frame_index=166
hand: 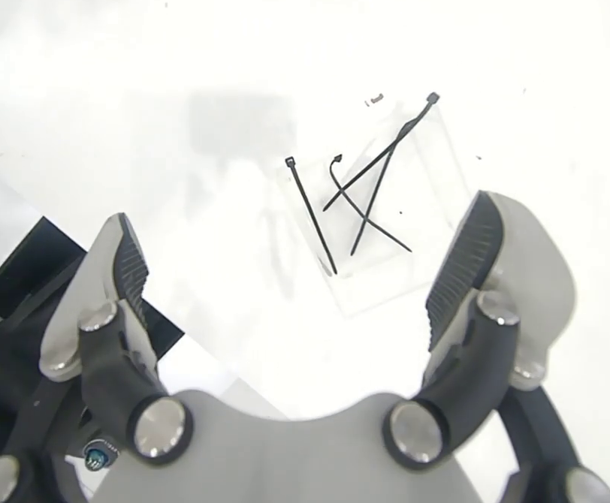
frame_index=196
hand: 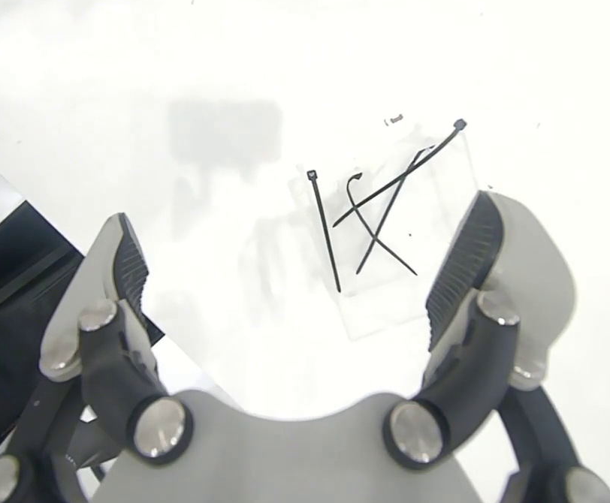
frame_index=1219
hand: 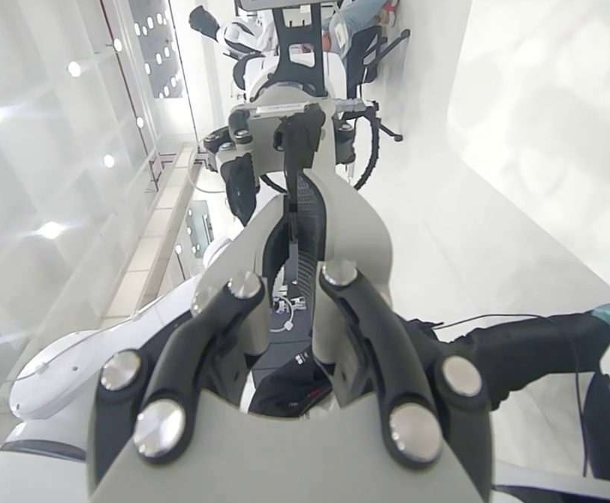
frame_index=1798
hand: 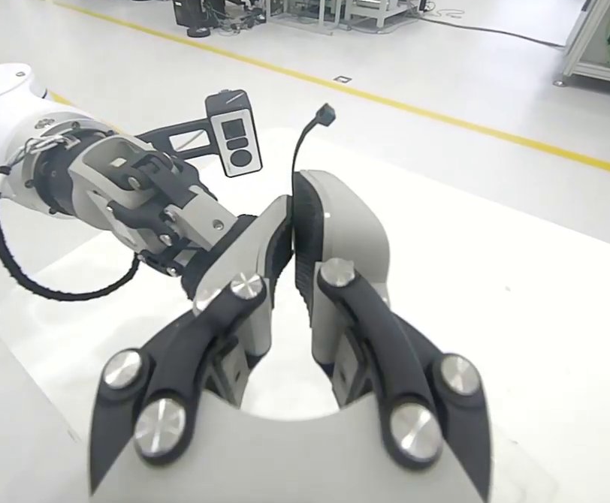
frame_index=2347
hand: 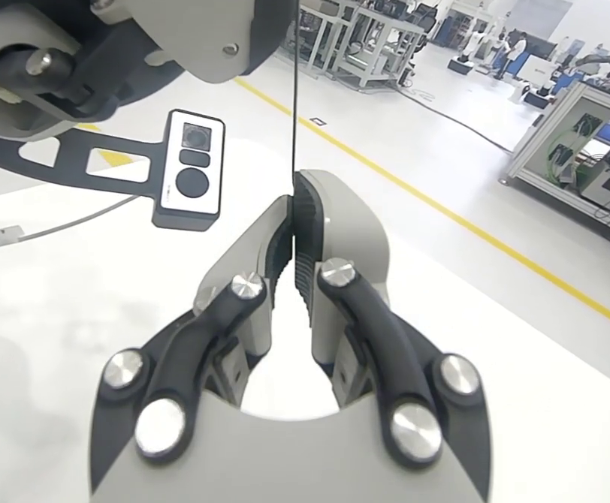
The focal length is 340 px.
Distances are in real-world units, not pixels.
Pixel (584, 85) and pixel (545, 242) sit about 1231 mm from each other.
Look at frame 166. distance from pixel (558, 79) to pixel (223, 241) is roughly 234 mm
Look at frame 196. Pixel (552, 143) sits 210 mm from the camera.
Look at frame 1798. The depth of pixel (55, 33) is 3005 mm.
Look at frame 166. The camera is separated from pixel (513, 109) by 201 mm.
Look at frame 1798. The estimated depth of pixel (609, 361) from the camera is 418 mm.
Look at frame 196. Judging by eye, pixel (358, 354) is 253 mm from the camera.
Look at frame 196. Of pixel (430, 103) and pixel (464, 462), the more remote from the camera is pixel (464, 462).
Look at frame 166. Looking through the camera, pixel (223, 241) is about 230 mm away.
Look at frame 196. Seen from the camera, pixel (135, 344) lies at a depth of 83 mm.
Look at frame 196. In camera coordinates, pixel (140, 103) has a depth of 187 mm.
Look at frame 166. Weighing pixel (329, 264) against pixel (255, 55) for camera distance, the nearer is pixel (255, 55).
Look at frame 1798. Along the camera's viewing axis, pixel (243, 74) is 2538 mm out.
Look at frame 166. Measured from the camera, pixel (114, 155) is 207 mm away.
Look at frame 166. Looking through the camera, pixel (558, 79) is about 195 mm away.
